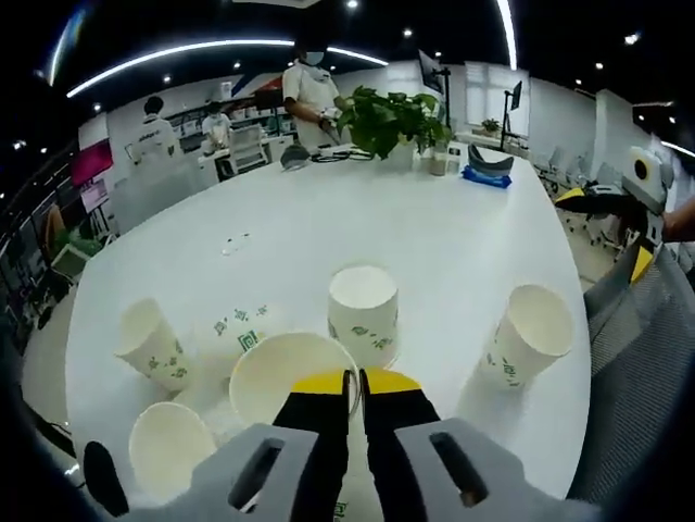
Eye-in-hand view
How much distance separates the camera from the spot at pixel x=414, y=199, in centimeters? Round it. 52 cm
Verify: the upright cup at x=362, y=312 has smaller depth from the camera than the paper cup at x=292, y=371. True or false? False
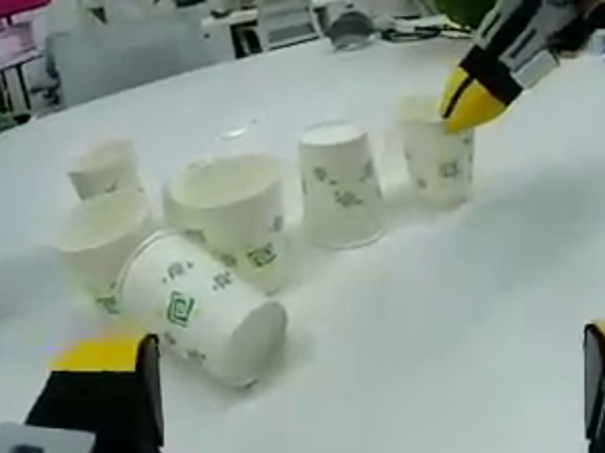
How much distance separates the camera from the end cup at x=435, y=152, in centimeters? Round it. 33 cm
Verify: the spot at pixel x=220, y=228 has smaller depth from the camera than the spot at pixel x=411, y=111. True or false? True
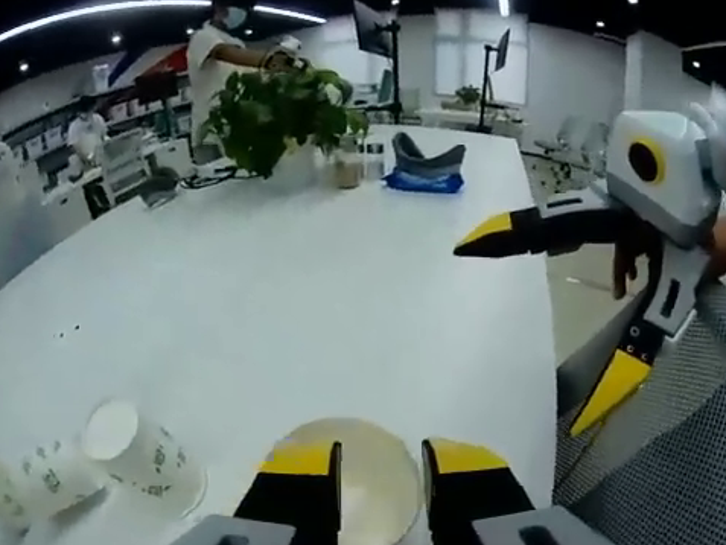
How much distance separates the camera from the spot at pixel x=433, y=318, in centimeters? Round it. 35 cm
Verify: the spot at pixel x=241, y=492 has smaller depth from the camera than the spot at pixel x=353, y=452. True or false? False
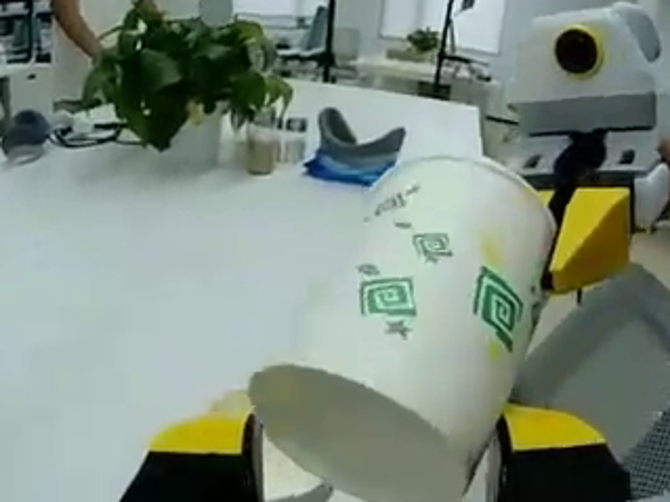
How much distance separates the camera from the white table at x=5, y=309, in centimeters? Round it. 40 cm
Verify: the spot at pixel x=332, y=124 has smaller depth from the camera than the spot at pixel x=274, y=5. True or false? True
